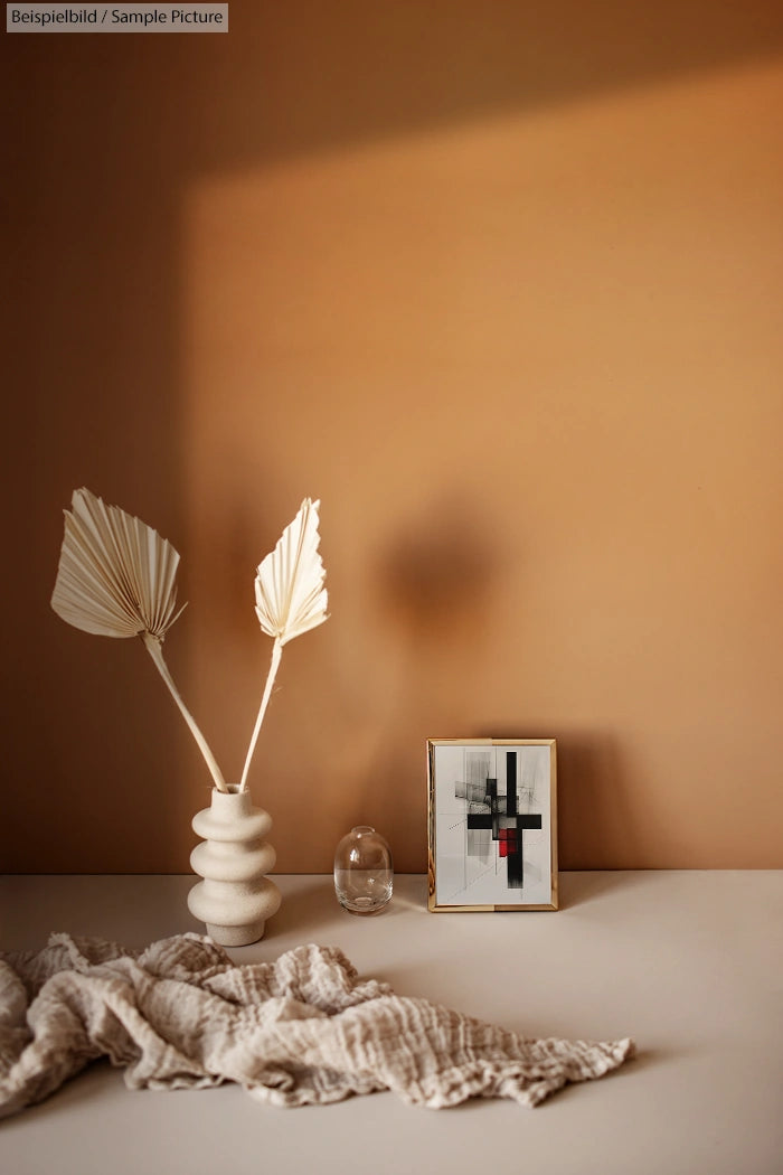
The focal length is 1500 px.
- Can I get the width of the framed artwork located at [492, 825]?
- 0.5 ft
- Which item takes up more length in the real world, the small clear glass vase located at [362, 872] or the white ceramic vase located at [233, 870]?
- The white ceramic vase
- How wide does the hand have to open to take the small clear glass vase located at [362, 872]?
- 0.2 ft
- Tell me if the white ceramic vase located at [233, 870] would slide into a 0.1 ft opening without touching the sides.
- No
